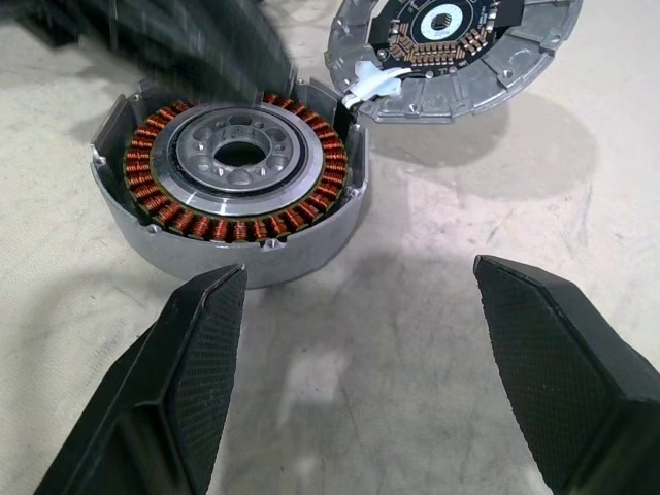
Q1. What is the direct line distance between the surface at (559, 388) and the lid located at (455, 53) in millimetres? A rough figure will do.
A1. 94 mm.

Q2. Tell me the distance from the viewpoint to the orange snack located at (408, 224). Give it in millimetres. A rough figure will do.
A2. Not visible.

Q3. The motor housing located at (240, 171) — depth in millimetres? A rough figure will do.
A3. 113 mm.

